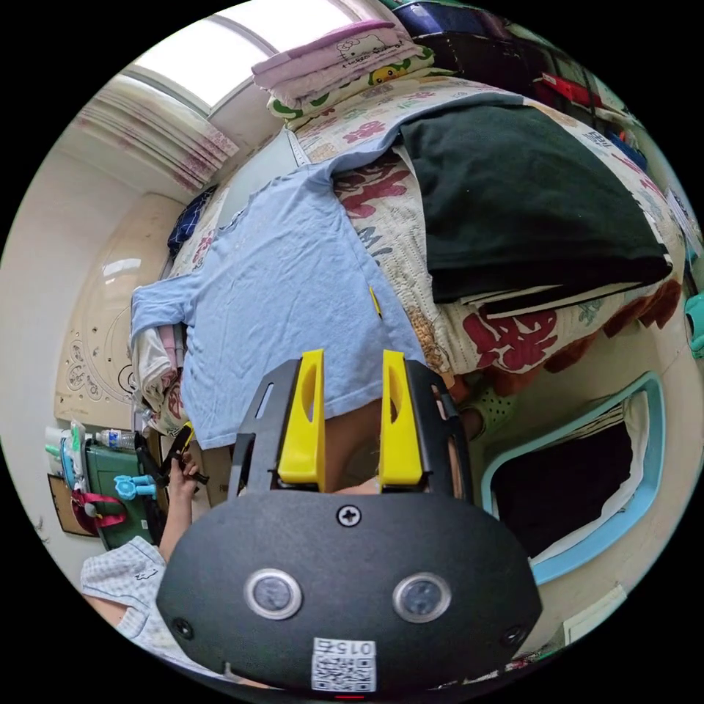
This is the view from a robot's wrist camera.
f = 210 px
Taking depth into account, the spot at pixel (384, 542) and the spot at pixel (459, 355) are 25.6 centimetres apart.
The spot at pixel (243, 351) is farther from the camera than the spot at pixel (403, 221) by 8.6 centimetres.
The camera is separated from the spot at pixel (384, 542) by 3.8 centimetres.
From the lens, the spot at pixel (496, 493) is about 31.5 centimetres away.
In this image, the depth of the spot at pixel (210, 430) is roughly 40.5 centimetres.
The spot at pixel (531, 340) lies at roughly 21.5 centimetres from the camera.
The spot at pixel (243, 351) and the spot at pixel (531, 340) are 48.8 centimetres apart.
